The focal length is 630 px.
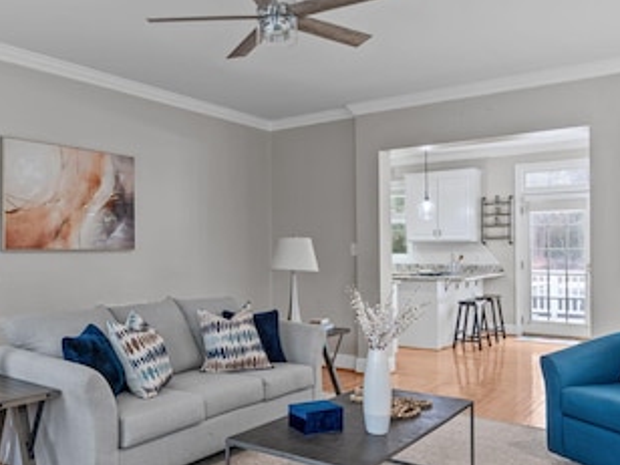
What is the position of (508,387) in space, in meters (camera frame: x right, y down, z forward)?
(1.72, 1.38, 5.79)

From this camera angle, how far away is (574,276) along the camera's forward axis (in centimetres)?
891

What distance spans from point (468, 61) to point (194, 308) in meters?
2.81

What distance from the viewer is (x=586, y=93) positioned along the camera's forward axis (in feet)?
17.4

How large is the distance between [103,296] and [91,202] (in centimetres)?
78

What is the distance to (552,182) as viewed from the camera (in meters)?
8.99

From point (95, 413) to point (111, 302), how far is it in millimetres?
2477

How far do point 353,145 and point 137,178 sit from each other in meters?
2.28

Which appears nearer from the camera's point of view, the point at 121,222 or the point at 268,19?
the point at 268,19

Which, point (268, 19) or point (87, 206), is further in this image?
point (87, 206)

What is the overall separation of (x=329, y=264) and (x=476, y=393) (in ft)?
6.39

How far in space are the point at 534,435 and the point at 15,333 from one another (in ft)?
10.8

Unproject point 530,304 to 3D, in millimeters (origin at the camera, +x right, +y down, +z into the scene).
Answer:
(3008, 1017, 9151)

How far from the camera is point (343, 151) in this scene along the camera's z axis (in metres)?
6.60

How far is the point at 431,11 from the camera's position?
396 cm

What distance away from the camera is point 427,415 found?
3.14m

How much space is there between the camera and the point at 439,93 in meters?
5.88

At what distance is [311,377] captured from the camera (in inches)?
163

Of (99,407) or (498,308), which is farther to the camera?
(498,308)

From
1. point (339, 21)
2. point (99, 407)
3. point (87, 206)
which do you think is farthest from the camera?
point (87, 206)

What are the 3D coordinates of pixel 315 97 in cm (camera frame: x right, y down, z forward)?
(2, -126, 603)

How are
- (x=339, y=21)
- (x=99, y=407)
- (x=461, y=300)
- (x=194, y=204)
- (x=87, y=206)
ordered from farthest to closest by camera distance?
(x=461, y=300) → (x=194, y=204) → (x=87, y=206) → (x=339, y=21) → (x=99, y=407)

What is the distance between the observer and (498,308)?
9082 mm
